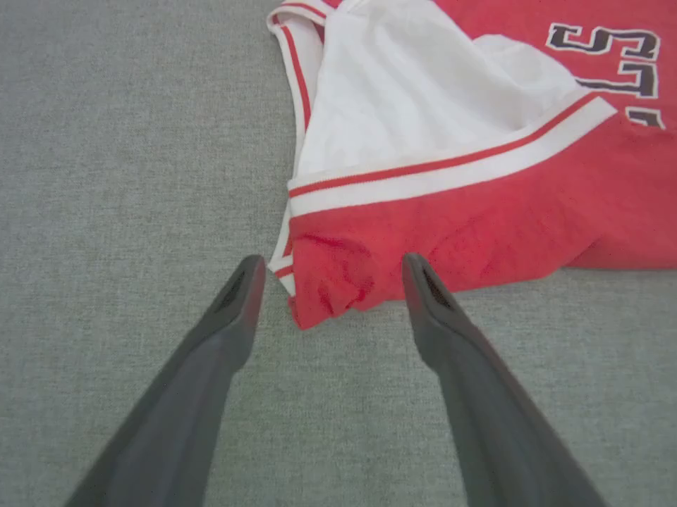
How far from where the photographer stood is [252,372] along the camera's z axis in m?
0.14

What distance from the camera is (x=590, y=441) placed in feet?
0.47

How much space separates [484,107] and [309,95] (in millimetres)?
83

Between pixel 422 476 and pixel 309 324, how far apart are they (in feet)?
0.24

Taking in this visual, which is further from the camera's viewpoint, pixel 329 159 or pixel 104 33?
pixel 104 33

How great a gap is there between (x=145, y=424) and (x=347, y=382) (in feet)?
0.32

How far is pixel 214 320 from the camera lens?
0.08 m

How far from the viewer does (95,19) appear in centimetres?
18.8

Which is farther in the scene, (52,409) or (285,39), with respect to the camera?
(285,39)

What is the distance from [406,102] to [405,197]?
0.05 metres

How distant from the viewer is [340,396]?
0.467 feet

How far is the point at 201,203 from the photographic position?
15.7cm

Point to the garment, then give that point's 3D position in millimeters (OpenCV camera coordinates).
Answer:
(503, 210), at (67, -18, 143)

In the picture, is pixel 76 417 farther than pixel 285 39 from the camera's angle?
No

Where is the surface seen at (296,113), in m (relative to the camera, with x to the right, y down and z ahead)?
(-0.021, -0.070, 0.168)

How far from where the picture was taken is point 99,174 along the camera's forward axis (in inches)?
6.29

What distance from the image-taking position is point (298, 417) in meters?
0.14

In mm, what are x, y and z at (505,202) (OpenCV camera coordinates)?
(68, -21, 143)
